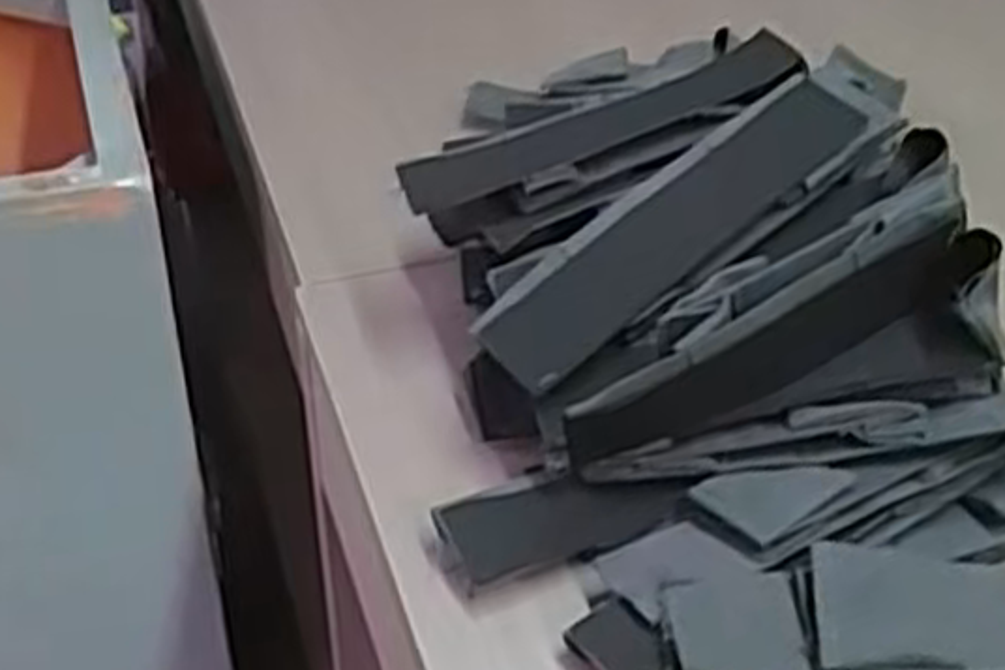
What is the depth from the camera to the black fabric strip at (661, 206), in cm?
58.8
